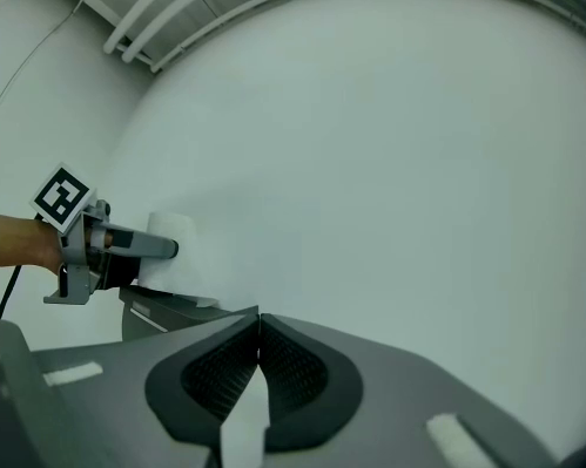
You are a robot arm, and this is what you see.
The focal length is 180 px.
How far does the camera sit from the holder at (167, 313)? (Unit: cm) Close to 15.4cm.
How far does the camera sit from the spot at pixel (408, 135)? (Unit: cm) Roughly 24.1cm from the viewpoint.
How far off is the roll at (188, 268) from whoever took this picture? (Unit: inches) The depth is 8.0in.
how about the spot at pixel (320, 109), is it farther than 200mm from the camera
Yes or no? yes
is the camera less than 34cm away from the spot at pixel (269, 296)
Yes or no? yes
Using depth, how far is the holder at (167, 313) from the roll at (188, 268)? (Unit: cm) Around 6.5cm, point to point.
